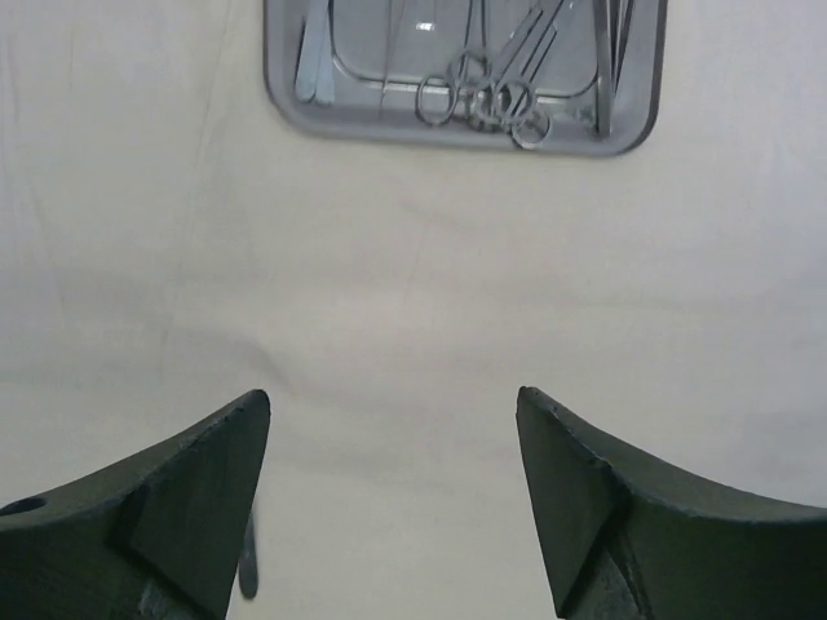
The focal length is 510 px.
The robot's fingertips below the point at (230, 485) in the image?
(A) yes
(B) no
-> B
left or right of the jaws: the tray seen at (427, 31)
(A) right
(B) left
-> A
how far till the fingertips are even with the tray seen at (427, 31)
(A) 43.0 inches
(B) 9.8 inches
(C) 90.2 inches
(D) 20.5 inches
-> B
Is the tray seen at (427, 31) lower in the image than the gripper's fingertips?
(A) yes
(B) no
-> B
